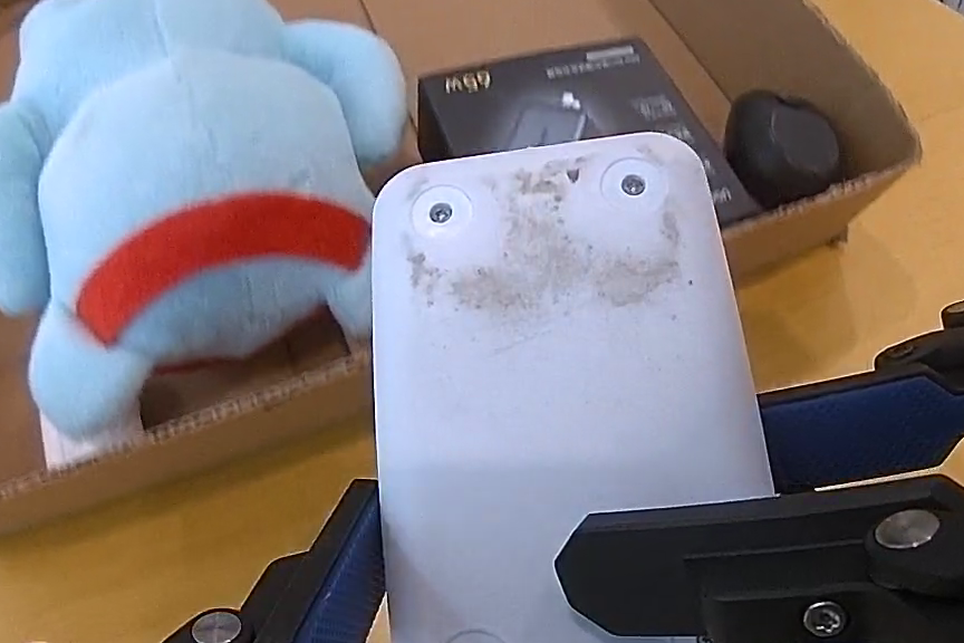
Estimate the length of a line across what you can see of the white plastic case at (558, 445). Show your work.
Actual span ≈ 6.4 cm
Opposite edges: (376, 469), (760, 419)
Span in the image = √((760 − 376)² + (469 − 419)²) = 387 px
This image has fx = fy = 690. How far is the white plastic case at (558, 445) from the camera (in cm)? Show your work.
Depth = focal length × actual span / span in the image = 690 × 6.4 / 387 = 11.4 cm
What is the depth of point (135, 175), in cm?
17.4
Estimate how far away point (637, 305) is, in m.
0.115
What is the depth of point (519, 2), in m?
0.379
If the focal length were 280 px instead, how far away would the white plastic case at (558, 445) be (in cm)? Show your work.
Depth = focal length × actual span / span in the image = 280 × 6.4 / 387 = 4.6 cm
